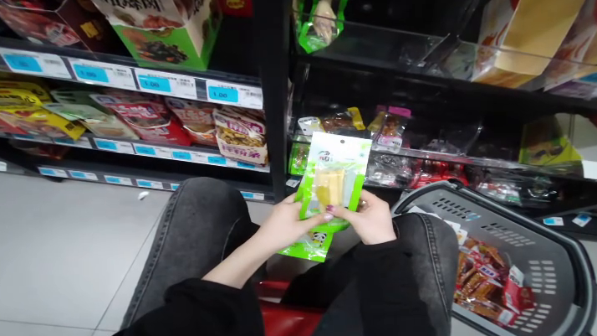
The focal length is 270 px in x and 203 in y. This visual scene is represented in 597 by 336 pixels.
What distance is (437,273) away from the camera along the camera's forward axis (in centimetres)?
34.7

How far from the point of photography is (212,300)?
0.28 m

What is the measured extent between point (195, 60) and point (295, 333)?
0.53m

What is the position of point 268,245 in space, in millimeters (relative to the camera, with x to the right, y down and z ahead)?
(-36, 127, 331)

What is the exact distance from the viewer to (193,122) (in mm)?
544

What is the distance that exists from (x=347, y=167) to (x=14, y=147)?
1.07 metres

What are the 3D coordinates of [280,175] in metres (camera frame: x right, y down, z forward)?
(-0.041, 0.025, 0.664)

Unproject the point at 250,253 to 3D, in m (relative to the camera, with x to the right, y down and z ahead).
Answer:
(-0.057, 0.136, 0.321)

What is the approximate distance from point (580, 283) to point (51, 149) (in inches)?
61.21

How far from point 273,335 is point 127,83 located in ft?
1.74

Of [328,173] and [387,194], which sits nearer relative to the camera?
[328,173]

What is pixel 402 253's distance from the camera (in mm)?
325

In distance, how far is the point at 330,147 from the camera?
368 mm

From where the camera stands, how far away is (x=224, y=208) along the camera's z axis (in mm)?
404

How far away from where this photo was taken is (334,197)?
1.206 ft

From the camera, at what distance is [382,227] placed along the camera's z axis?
333 mm

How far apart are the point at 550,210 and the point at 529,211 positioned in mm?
63

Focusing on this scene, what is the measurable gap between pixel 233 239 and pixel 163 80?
1.012ft

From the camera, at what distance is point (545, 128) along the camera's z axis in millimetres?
602

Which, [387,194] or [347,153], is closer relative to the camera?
[347,153]
